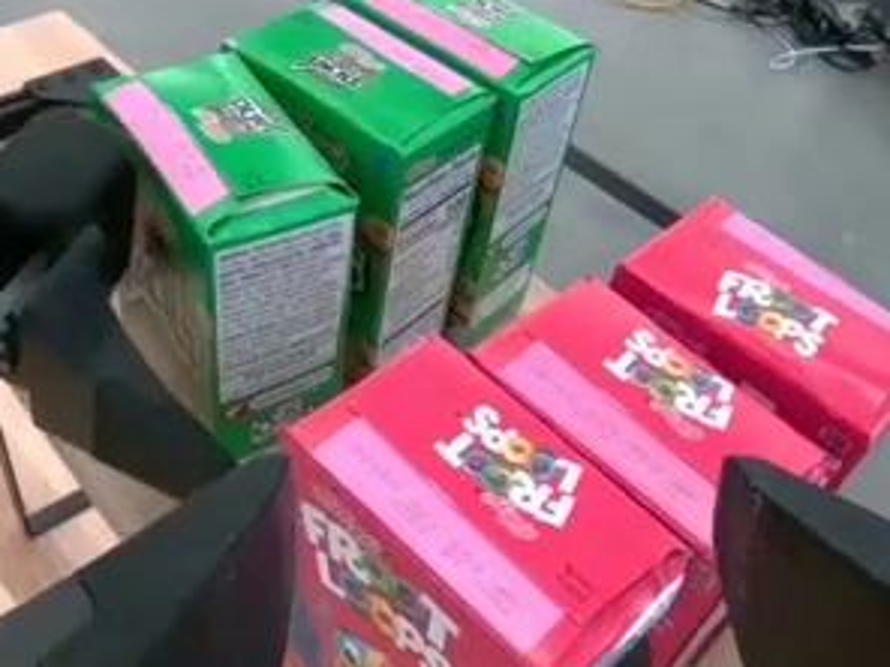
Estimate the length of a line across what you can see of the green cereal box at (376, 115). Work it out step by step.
Physical span ≈ 11.0 cm
Edge pixels: (338, 6), (446, 312)
Span in the image = √((446 - 338)² + (312 - 6)²) = 324 px
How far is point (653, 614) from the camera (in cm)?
18.1
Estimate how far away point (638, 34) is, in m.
2.507
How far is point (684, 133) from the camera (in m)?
2.219
